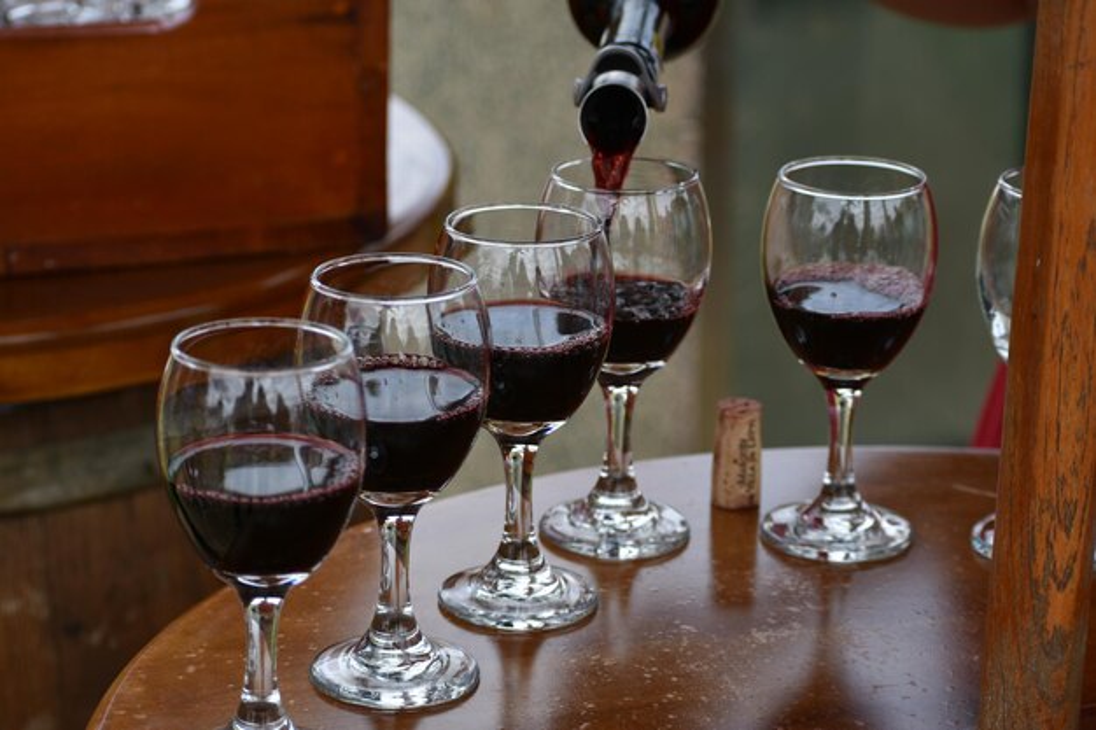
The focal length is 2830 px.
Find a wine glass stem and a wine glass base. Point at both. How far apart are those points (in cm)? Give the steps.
Wine glass stem: at (394, 582), depth ~ 101.2 cm
Wine glass base: at (396, 676), depth ~ 101.5 cm
Offset in the image plane ~ 3.4 cm
Depth offset = 101.5 - 101.2 = 0.3 cm
Straight-line distance = sqrt(offset in the image plane**2 + depth offset**2) = sqrt(3.4**2 + 0.3**2) = 3.4 cm
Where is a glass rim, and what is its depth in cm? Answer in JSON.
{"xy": [259, 324], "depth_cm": 94.1}
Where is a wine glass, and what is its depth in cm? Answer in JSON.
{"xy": [403, 454], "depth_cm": 96.9}
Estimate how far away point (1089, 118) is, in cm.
85.6
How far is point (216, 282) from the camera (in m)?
1.52
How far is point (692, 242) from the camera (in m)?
1.11
